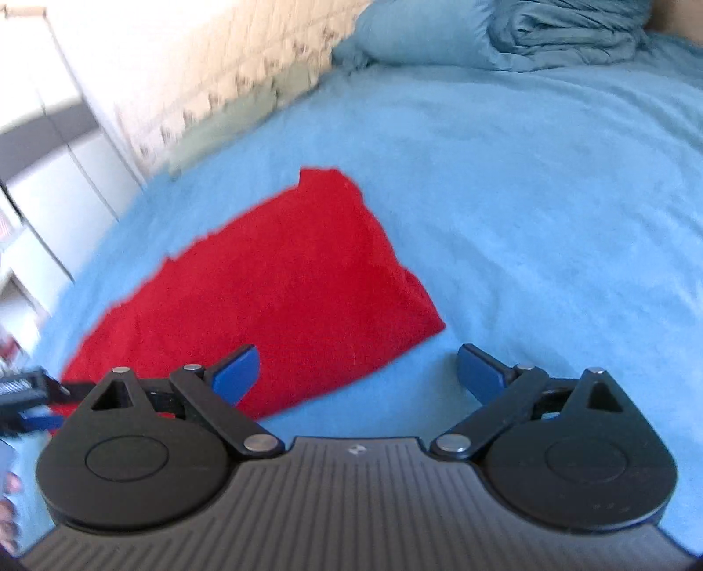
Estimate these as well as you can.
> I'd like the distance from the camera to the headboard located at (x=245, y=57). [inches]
48.9
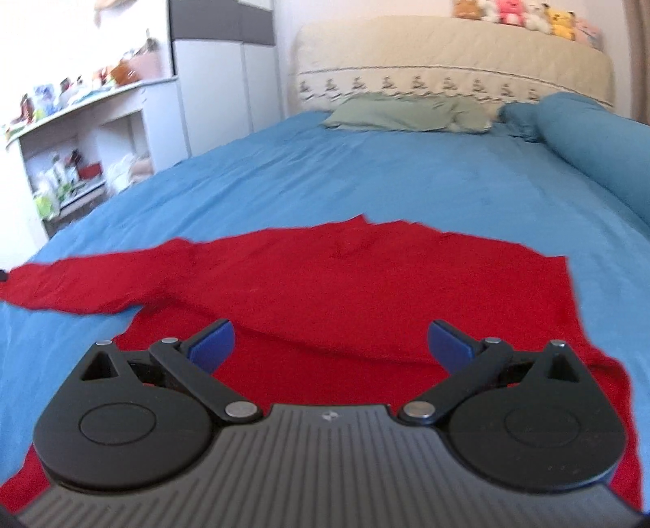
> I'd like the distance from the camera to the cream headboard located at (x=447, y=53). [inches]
47.1
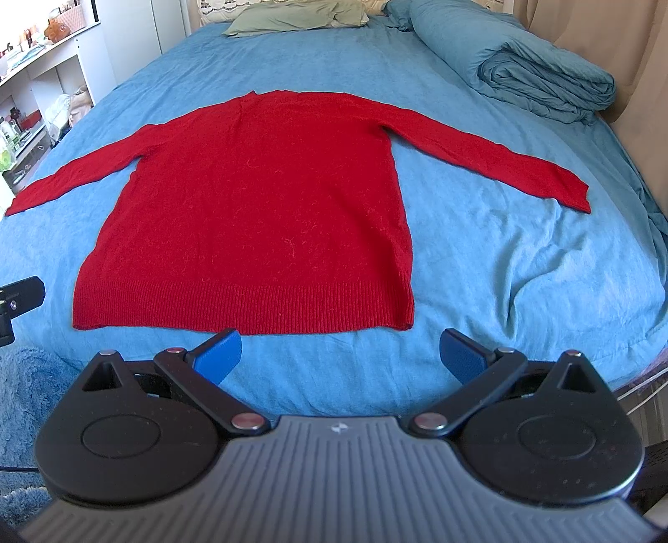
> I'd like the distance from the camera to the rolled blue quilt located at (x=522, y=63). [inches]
21.6
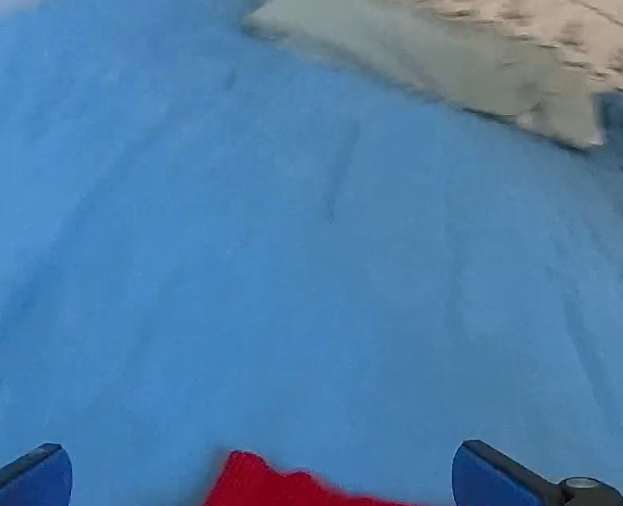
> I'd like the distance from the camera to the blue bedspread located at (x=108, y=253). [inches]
14.5
